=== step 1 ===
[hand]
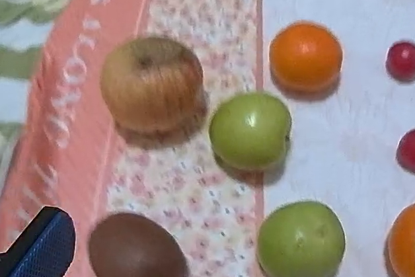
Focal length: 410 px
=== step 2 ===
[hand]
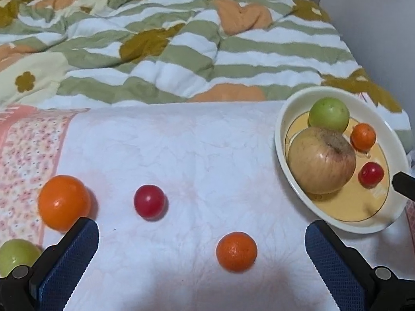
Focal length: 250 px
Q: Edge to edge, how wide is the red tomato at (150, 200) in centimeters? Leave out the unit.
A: 3.3
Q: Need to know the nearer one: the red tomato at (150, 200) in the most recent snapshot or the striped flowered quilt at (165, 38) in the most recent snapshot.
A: red tomato
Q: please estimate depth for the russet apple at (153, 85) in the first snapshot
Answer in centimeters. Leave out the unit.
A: 25.6
